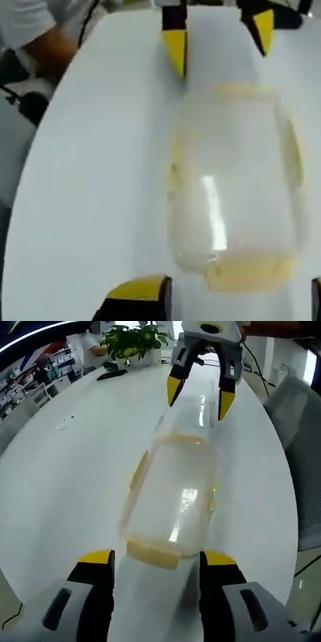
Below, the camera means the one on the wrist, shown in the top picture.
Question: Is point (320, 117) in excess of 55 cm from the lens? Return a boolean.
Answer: False

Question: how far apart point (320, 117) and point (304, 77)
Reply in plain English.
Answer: Roughly 6.9 cm in a straight line.

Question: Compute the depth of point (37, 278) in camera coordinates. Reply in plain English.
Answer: Point (37, 278) sits about 18.8 cm away.

